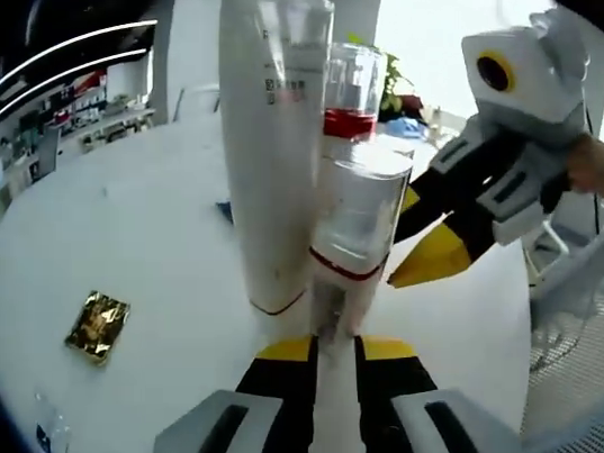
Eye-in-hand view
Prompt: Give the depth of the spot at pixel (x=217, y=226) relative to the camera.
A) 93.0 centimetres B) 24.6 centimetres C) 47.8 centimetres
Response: B)

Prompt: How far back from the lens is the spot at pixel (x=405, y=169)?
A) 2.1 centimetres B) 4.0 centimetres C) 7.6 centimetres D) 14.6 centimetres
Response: C)

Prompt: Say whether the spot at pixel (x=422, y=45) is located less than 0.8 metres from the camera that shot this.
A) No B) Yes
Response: A)

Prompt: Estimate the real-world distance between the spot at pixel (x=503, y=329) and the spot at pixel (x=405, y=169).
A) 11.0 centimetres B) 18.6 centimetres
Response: B)

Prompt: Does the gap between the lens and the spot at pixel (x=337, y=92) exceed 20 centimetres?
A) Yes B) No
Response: B)

